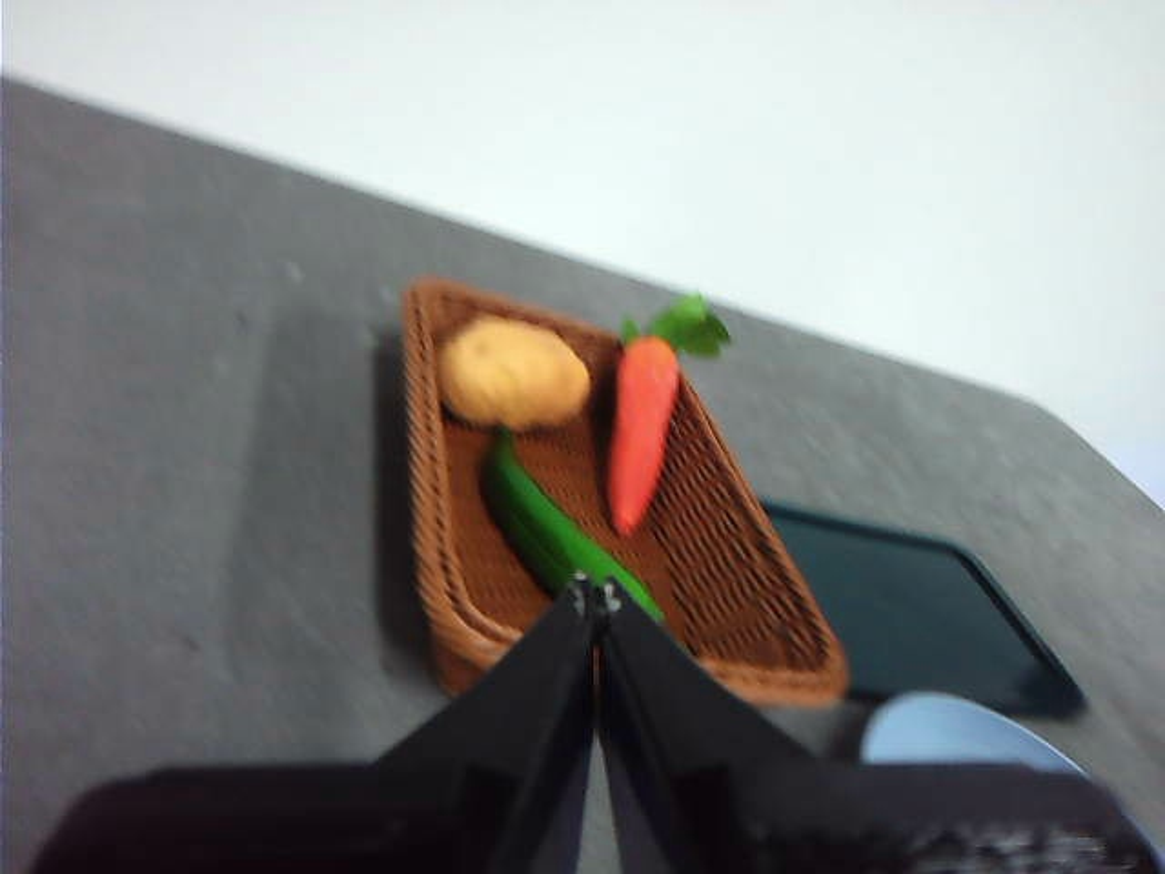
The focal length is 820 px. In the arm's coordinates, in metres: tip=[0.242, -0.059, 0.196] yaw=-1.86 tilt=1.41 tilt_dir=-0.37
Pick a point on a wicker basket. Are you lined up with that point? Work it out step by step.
Wicker basket: pixel (439, 528)
Going straight down, the gripper lands: below the image
Offset right in the image ≈ -0.011 m
Offset up in the image ≈ 0.160 m
Image right, in the arm's axes = (cos(yaw), sin(yaw)) = (cos(-1.86), sin(-1.86)) = (-0.285, -0.958)
Image up, in the arm's axes = (-sin(yaw), cos(yaw)) = (0.958, -0.285)
Move = offset right * image right + offset up * image up = -0.011 * (-0.285, -0.958) + 0.160 * (0.958, -0.285) = (0.156, -0.035) m
New position = tip + move = (0.242, -0.059) + (0.156, -0.035) = (0.398, -0.094) m
Length of the move = sqrt(0.156^2 + (-0.035)^2) = 0.160 m
Lined up (within 0.02 m)? 0.160 >= 0.02, so no
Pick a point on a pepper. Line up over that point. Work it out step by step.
Pepper: pixel (541, 525)
Going straight down, the gripper lands: below the image
Offset right in the image ≈ 0.038 m
Offset up in the image ≈ 0.219 m
Image right, in the arm's axes = (cos(yaw), sin(yaw)) = (cos(-1.86), sin(-1.86)) = (-0.285, -0.958)
Image up, in the arm's axes = (-sin(yaw), cos(yaw)) = (0.958, -0.285)
Move = offset right * image right + offset up * image up = 0.038 * (-0.285, -0.958) + 0.219 * (0.958, -0.285) = (0.199, -0.099) m
New position = tip + move = (0.242, -0.059) + (0.199, -0.099) = (0.441, -0.158) m
Length of the move = sqrt(0.199^2 + (-0.099)^2) = 0.222 m
Lined up before moving (within 0.02 m)? 0.222 >= 0.02, so no
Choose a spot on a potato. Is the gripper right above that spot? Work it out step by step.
Potato: pixel (514, 374)
Going straight down, the gripper lands: below the image
Offset right in the image ≈ 0.007 m
Offset up in the image ≈ 0.317 m
Image right, in the arm's axes = (cos(yaw), sin(yaw)) = (cos(-1.86), sin(-1.86)) = (-0.285, -0.958)
Image up, in the arm's axes = (-sin(yaw), cos(yaw)) = (0.958, -0.285)
Move = offset right * image right + offset up * image up = 0.007 * (-0.285, -0.958) + 0.317 * (0.958, -0.285) = (0.302, -0.097) m
New position = tip + move = (0.242, -0.059) + (0.302, -0.097) = (0.544, -0.156) m
Length of the move = sqrt(0.302^2 + (-0.097)^2) = 0.317 m
Lined up (within 0.02 m)? 0.317 >= 0.02, so no
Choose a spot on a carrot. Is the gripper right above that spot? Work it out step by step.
Carrot: pixel (638, 425)
Going straight down, the gripper lands: below the image
Offset right in the image ≈ 0.087 m
Offset up in the image ≈ 0.325 m
Image right, in the arm's axes = (cos(yaw), sin(yaw)) = (cos(-1.86), sin(-1.86)) = (-0.285, -0.958)
Image up, in the arm's axes = (-sin(yaw), cos(yaw)) = (0.958, -0.285)
Move = offset right * image right + offset up * image up = 0.087 * (-0.285, -0.958) + 0.325 * (0.958, -0.285) = (0.287, -0.176) m
New position = tip + move = (0.242, -0.059) + (0.287, -0.176) = (0.529, -0.235) m
Length of the move = sqrt(0.287^2 + (-0.176)^2) = 0.337 m
Lined up (within 0.02 m)? 0.337 >= 0.02, so no
